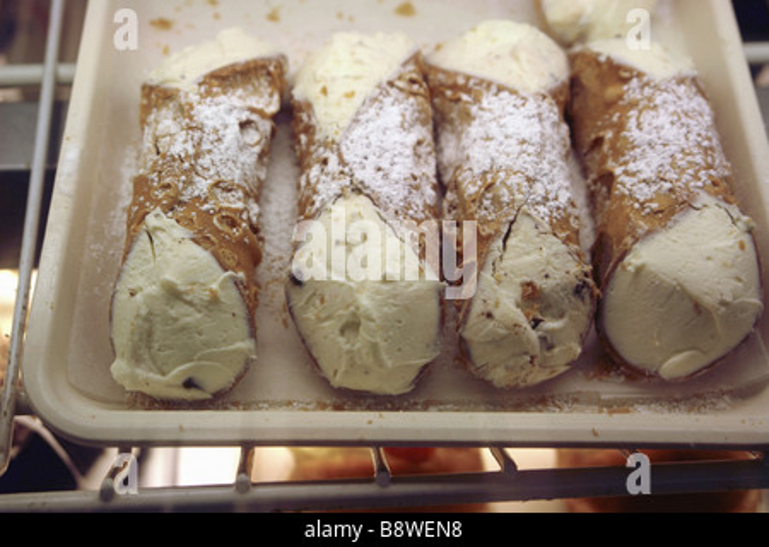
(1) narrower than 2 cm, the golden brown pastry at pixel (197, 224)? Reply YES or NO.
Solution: NO
